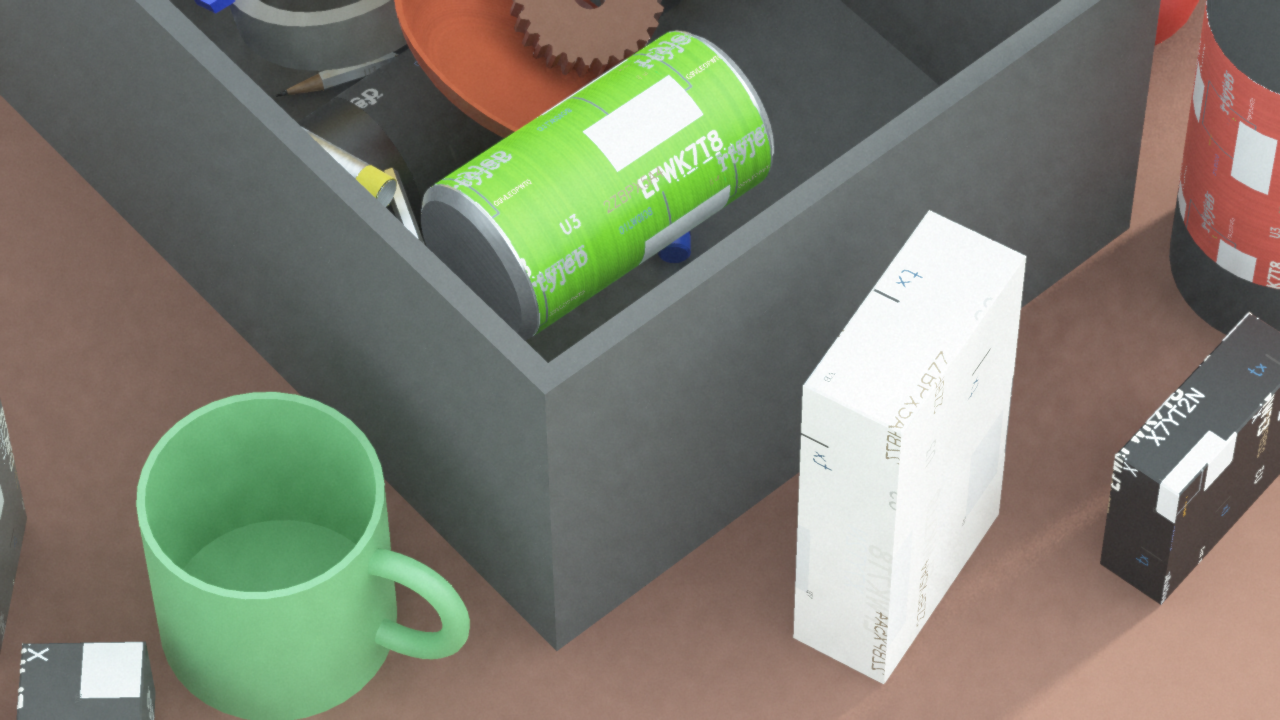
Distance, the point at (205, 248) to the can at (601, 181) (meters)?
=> 0.19 m
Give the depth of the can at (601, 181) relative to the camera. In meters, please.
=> 1.61 m
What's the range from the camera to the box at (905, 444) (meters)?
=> 1.53 m
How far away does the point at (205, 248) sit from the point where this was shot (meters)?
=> 1.73 m
